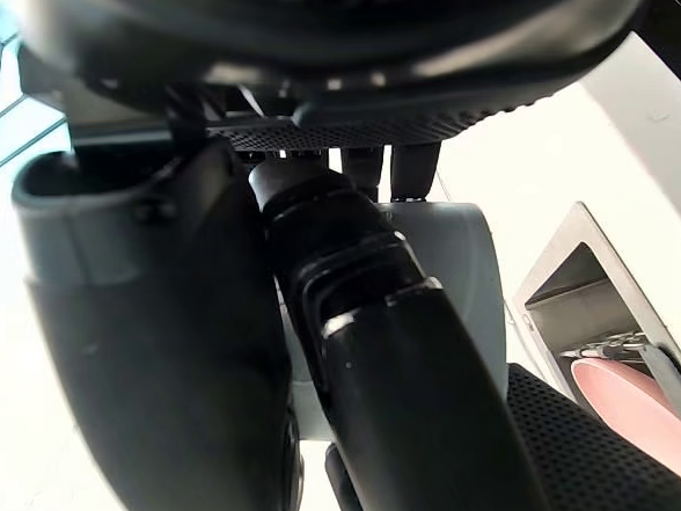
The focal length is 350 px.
Question: How far away from the viewer does the point at x=539, y=322 sit?
A) 842 millimetres
B) 499 millimetres
Answer: B) 499 millimetres

Question: Is the point at x=659, y=377 more than 110 millimetres from where the picture was taken?
A) Yes
B) No
Answer: A) Yes

Question: Okay, the point at x=549, y=460 versus the point at x=646, y=262: which one's closer to the camera?
A) the point at x=549, y=460
B) the point at x=646, y=262
Answer: A) the point at x=549, y=460

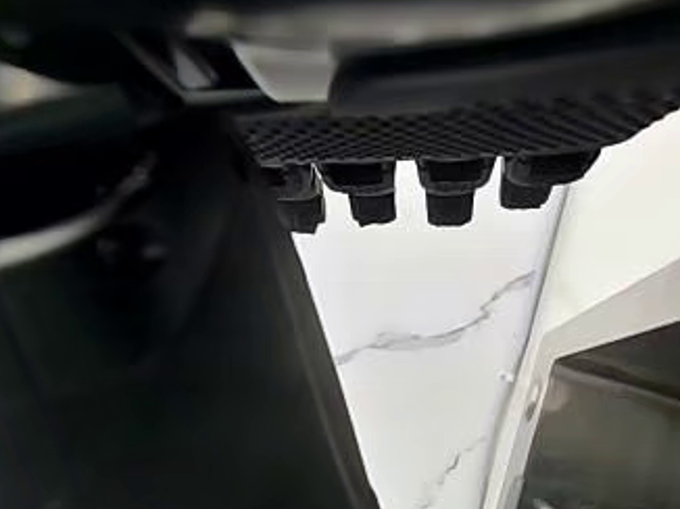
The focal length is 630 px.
Question: How far away from the viewer does the point at x=311, y=134 sit?
A) 78 millimetres
B) 115 millimetres
C) 53 millimetres
Answer: A) 78 millimetres

Question: Is the point at x=495, y=297 more than 1000 millimetres from where the picture was taken?
A) Yes
B) No
Answer: B) No

Question: Okay, the point at x=301, y=136 versus the point at x=462, y=318: which one's closer to the camera?
A) the point at x=462, y=318
B) the point at x=301, y=136
Answer: B) the point at x=301, y=136

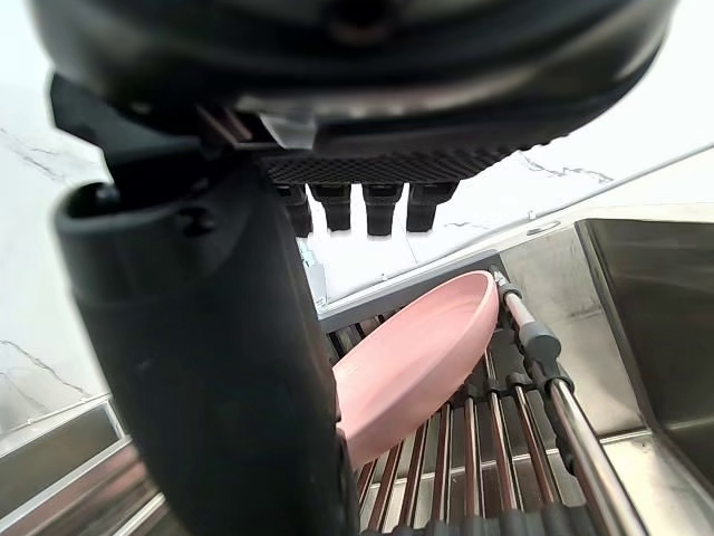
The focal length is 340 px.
Question: How far away from the viewer does the point at x=561, y=131 sit?
A) 29 millimetres
B) 61 millimetres
Answer: B) 61 millimetres

Question: Is the point at x=642, y=332 more than 630 millimetres from where the picture was taken?
A) No
B) Yes
Answer: A) No

Question: Okay, the point at x=103, y=474 versus the point at x=66, y=461: which one's closer to the camera?
A) the point at x=103, y=474
B) the point at x=66, y=461
Answer: A) the point at x=103, y=474

